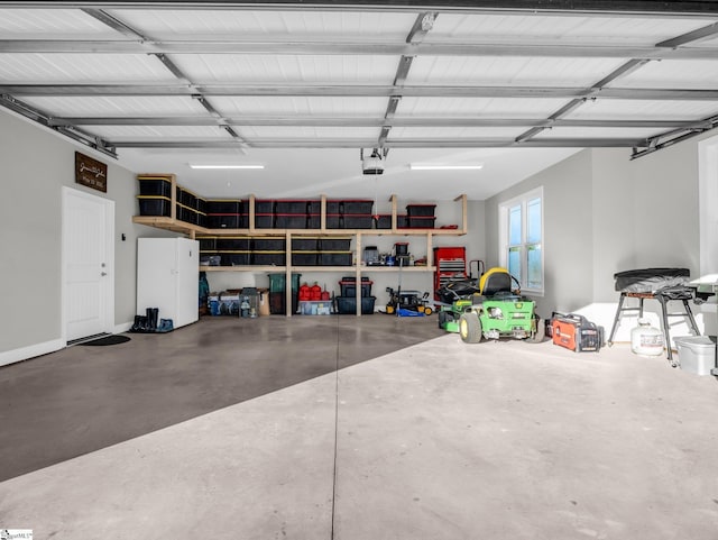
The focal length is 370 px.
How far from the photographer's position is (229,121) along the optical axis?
4145mm

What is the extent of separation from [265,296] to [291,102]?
18.1ft

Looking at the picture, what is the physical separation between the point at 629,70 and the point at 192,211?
24.0ft

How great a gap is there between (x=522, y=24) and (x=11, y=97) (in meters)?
4.71

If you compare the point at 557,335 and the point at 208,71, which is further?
the point at 557,335

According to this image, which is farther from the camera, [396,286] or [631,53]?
[396,286]

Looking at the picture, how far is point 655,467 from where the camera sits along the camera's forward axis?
194 centimetres

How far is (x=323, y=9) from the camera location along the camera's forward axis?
2.26 metres

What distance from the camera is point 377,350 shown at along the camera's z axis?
477cm

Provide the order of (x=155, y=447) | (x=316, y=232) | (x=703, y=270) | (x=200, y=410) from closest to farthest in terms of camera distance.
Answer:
1. (x=155, y=447)
2. (x=200, y=410)
3. (x=703, y=270)
4. (x=316, y=232)

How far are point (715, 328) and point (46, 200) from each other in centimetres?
815

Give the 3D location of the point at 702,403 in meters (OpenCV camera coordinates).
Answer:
(2.69, 1.04, 2.86)

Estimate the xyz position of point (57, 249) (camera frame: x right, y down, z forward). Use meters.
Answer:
(-3.91, -0.26, 4.75)

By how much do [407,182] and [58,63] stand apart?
557 centimetres

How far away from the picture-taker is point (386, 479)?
1825 mm

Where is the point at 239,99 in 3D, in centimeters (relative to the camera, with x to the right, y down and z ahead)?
(-120, -172, 368)

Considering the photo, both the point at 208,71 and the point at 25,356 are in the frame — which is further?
the point at 25,356

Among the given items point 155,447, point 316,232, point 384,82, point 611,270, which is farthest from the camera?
point 316,232

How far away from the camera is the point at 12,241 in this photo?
13.4ft

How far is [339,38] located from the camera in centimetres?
269

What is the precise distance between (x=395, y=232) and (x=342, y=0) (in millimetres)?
6306

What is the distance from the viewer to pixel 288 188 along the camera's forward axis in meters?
7.73

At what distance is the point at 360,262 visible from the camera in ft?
28.2
